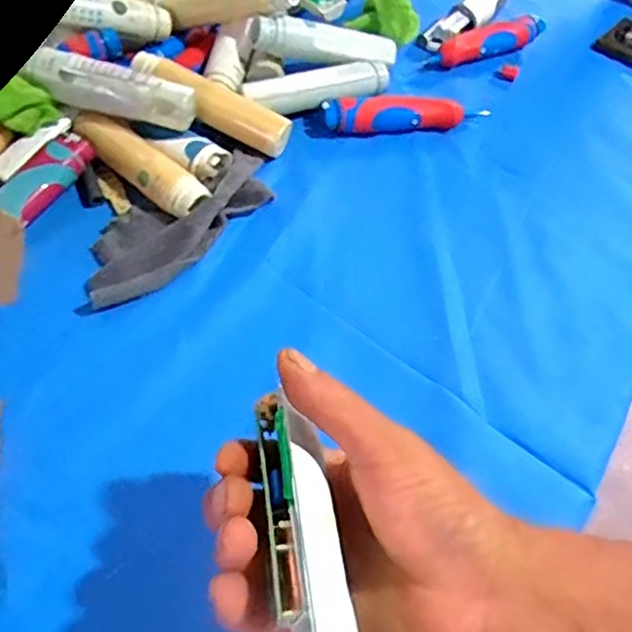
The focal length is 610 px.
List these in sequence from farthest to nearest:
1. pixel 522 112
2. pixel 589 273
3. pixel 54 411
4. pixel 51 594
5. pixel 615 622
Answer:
pixel 522 112 > pixel 589 273 > pixel 54 411 > pixel 51 594 > pixel 615 622

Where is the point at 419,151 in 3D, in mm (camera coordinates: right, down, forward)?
(91, -145, 534)

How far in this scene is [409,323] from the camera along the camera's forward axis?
16.92 inches

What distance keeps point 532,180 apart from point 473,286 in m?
0.137

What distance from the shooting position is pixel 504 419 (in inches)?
15.37

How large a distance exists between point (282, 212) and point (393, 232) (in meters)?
0.090

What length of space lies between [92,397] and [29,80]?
0.259m

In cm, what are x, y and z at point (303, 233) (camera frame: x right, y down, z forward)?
(-1.0, -6.4, 46.9)

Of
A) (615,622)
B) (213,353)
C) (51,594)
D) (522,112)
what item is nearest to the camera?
(615,622)

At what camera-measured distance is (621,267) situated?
18.43 inches

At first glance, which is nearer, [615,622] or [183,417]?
[615,622]

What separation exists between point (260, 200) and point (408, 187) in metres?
0.128

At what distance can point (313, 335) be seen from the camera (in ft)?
1.393

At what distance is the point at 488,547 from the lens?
9.35 inches

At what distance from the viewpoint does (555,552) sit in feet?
0.801

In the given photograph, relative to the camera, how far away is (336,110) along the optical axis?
53.0 centimetres

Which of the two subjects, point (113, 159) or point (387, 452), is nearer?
point (387, 452)

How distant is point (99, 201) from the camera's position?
0.477 meters

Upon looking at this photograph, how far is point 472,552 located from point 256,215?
0.308m

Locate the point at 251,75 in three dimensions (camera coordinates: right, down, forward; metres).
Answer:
(-0.059, -0.222, 0.558)

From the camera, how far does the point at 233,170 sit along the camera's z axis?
0.483 m

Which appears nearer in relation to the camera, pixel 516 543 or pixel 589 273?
pixel 516 543

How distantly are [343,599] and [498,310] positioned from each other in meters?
0.272
